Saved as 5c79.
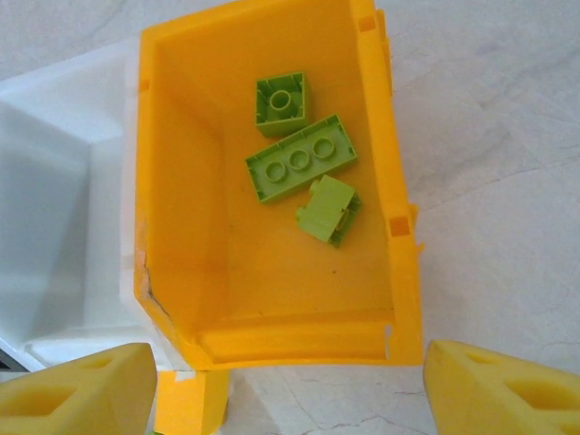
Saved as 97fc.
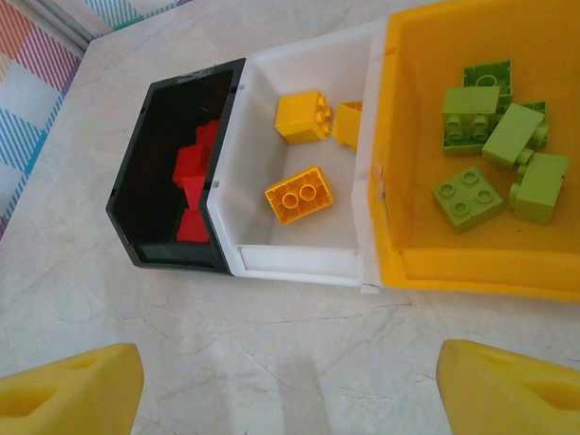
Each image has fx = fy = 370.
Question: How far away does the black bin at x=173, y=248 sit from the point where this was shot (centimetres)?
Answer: 32.7 cm

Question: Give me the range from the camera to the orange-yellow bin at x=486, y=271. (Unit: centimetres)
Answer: 20.7 cm

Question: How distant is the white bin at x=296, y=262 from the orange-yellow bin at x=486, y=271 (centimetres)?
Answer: 12.0 cm

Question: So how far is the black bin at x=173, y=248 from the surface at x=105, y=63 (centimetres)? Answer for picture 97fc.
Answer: 48.1 cm

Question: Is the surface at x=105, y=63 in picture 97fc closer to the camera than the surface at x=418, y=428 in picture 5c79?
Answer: no

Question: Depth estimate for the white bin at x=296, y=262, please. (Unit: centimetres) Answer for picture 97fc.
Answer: 26.6 cm

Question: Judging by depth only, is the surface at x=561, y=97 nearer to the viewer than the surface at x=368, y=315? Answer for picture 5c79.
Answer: no

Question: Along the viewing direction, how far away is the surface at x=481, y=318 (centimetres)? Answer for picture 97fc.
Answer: 23.5 cm

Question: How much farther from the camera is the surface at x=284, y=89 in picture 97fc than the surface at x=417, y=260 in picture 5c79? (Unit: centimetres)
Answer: 19.5 cm

